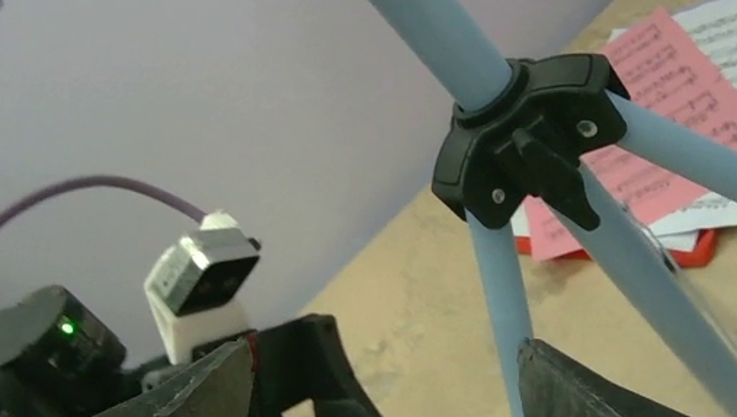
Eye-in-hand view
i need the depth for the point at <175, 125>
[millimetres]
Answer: Close to 722 mm.
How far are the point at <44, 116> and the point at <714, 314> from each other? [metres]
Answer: Looks like 0.663 m.
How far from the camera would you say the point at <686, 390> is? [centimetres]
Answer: Maybe 39.2 cm.
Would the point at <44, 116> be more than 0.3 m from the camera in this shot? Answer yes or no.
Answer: yes
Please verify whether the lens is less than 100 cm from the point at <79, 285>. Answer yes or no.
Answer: yes
